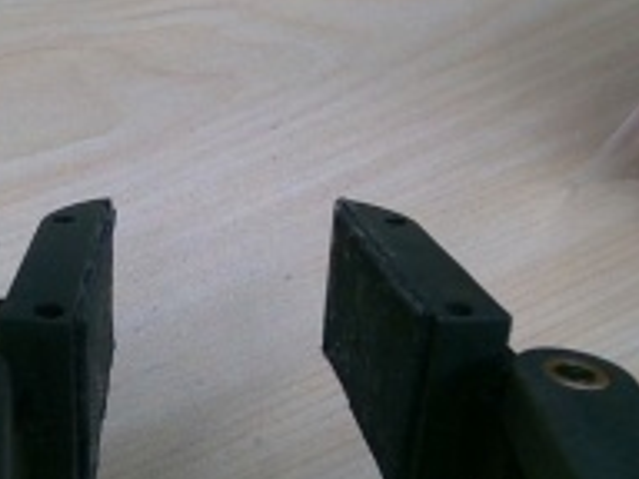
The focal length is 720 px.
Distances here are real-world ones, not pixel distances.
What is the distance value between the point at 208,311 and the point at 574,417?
0.08 m

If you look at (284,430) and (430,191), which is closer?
(284,430)

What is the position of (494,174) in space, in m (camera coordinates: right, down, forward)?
(0.039, -0.015, 0.178)

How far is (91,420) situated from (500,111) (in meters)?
0.14

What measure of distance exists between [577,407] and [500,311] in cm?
1.3

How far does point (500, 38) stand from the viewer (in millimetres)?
202

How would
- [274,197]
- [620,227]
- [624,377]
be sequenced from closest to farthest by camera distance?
[624,377]
[274,197]
[620,227]

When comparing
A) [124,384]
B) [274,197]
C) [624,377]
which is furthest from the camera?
[274,197]

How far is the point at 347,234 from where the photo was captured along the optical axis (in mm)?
104

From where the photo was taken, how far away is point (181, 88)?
166mm

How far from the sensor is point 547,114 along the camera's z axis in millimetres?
192

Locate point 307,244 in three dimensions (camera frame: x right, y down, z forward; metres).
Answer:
(-0.003, 0.001, 0.154)

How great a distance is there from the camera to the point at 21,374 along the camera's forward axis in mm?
73

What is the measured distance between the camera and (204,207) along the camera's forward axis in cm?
15.2

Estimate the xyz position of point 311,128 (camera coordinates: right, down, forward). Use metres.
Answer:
(-0.003, -0.026, 0.170)

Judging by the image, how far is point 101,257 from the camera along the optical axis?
0.10 m

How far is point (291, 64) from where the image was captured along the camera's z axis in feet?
0.59

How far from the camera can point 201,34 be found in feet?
0.58

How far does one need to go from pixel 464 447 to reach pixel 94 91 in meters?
0.12

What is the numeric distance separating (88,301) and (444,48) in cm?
14.0

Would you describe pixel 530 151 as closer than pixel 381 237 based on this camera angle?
No

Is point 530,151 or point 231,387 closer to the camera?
point 231,387
